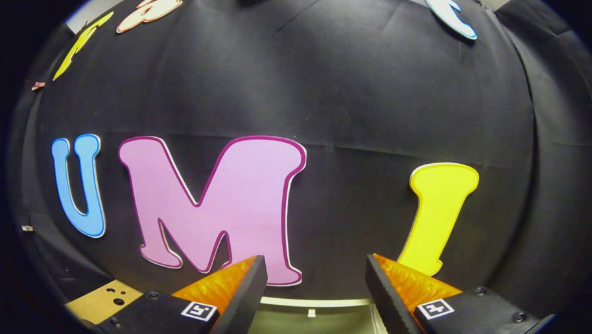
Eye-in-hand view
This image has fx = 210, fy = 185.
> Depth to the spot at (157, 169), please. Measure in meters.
0.298 m.
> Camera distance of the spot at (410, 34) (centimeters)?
26.4 cm.
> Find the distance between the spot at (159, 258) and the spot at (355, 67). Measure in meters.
0.552 m.
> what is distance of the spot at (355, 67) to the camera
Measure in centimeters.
27.7 cm.
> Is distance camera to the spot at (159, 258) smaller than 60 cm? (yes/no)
Yes.
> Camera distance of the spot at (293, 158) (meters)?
0.296 m.
